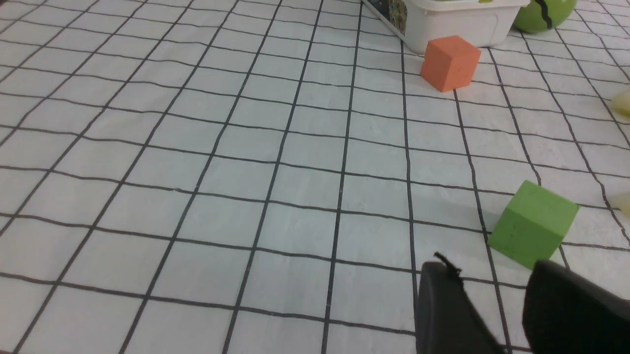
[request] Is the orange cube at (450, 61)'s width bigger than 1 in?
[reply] Yes.
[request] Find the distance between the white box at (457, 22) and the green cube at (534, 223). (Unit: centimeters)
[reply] ~26.1 cm.
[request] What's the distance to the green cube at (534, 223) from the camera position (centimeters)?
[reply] ~25.2 cm.
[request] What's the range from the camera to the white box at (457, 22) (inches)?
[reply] ~17.3 in.
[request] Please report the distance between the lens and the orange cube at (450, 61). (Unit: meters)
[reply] ~0.391 m.
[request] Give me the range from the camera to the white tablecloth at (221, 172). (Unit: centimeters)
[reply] ~30.5 cm.
